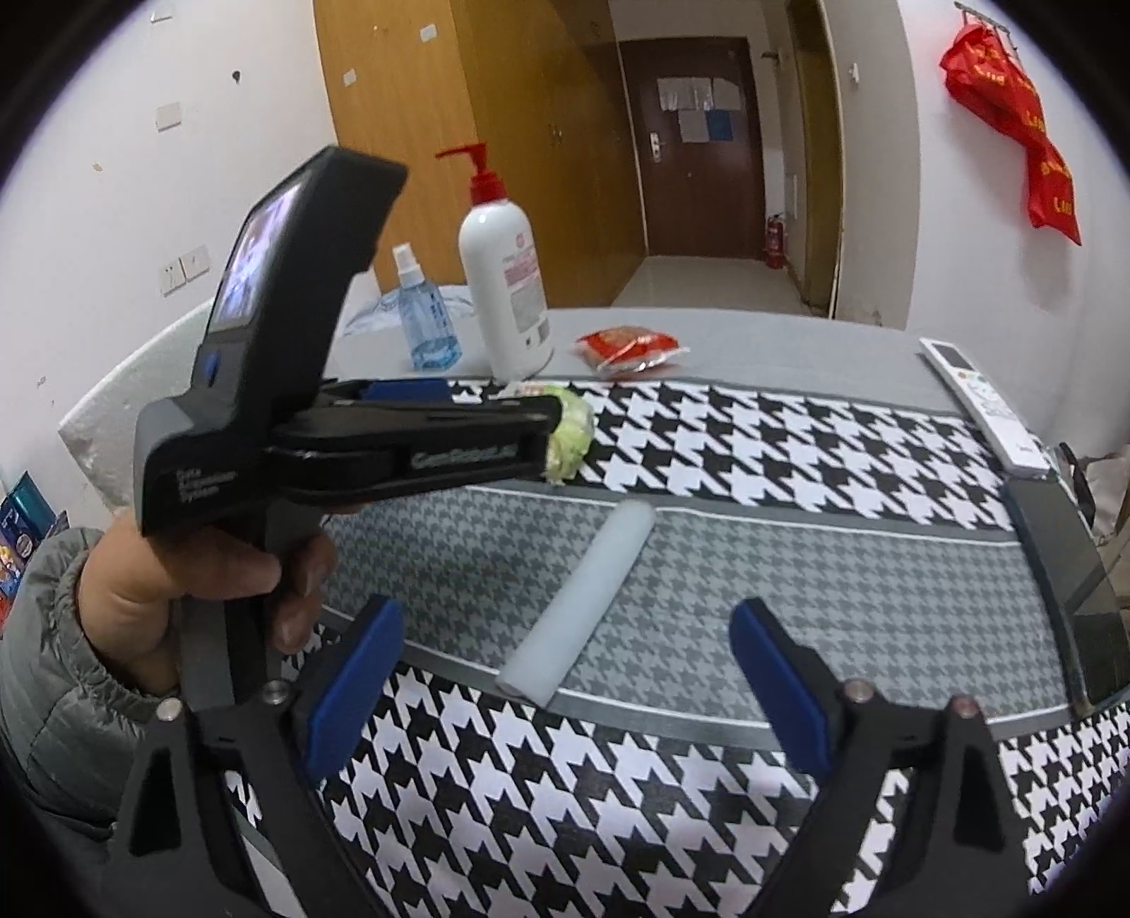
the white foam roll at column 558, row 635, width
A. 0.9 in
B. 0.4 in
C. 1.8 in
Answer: A. 0.9 in
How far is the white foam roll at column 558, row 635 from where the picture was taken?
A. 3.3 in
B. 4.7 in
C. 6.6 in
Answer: C. 6.6 in
